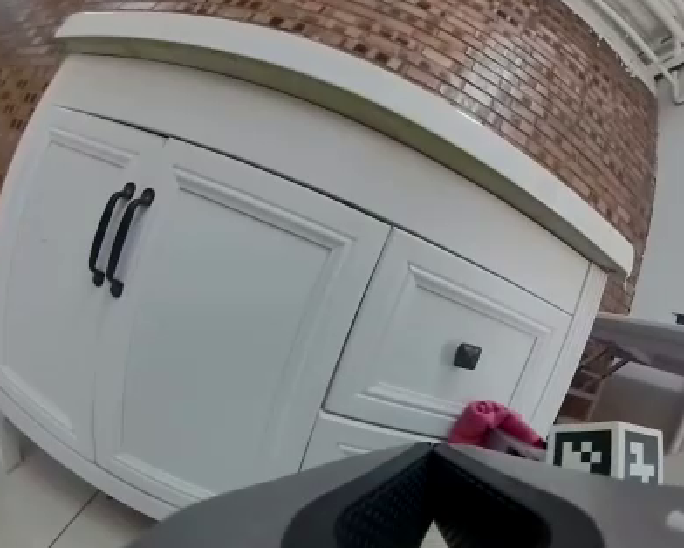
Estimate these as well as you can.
The cabinet at (229, 304) is at a depth of 303 millimetres.
In this photo, of the point at (335, 489) and the point at (276, 135), the more distant one is the point at (276, 135).
The depth at the point at (616, 196) is 768 millimetres.
The distance from the camera to the point at (471, 163) is 271 millimetres.
The distance of the cabinet at (229, 304) from the point at (335, 489) is about 271 millimetres.
The estimated depth of the point at (259, 365) from the camera is 299 millimetres.
From the look of it, the point at (487, 201) is 297 millimetres from the camera.
The z-distance from the camera to the point at (290, 109) is 307 millimetres.
